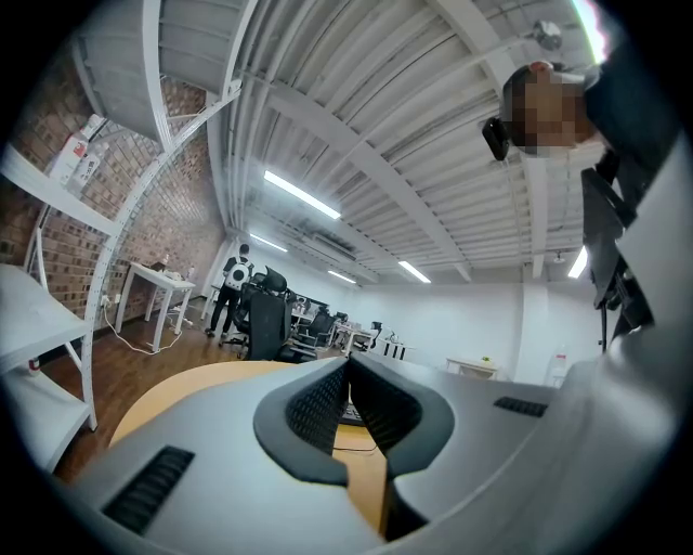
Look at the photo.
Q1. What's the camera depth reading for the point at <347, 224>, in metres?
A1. 3.25

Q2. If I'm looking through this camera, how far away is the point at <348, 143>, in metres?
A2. 1.43

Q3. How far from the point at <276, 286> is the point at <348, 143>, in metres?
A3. 1.59

